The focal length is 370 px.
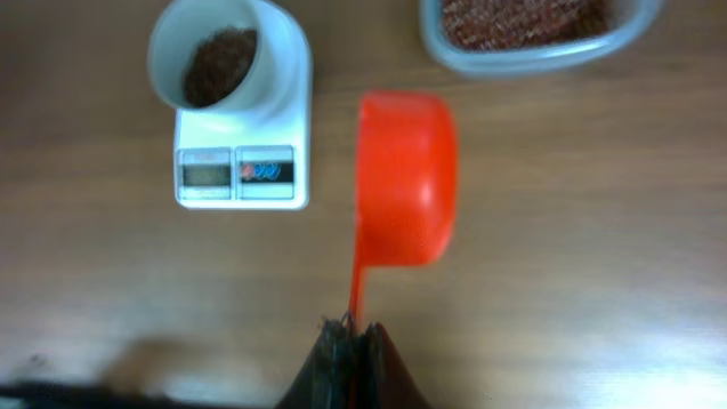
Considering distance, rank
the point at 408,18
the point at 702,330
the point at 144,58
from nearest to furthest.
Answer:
1. the point at 702,330
2. the point at 408,18
3. the point at 144,58

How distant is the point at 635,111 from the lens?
323mm

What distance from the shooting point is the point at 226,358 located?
1.319 feet

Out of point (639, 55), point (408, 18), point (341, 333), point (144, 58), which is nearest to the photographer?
point (341, 333)

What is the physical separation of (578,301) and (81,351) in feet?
1.84

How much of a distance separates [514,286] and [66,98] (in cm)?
60.0

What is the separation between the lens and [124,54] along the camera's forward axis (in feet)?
1.55

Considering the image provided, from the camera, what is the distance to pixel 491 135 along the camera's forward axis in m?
0.35

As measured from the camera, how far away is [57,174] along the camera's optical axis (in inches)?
19.10

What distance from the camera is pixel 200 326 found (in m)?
0.41

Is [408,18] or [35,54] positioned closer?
[408,18]

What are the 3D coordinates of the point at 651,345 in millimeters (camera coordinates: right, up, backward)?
(238, -117, -306)

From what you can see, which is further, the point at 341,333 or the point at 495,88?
the point at 495,88

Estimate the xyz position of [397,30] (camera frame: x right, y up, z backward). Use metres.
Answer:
(0.036, 0.181, -0.384)

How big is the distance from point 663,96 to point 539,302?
0.680 feet

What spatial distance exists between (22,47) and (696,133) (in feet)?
2.67

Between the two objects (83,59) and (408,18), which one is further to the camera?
(83,59)

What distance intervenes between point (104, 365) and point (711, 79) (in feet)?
2.26

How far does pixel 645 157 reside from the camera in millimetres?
318

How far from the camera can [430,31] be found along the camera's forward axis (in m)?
0.30

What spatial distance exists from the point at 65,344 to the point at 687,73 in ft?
2.38

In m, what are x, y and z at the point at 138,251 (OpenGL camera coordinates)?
(-0.271, -0.057, -0.442)

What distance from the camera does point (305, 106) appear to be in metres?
0.38
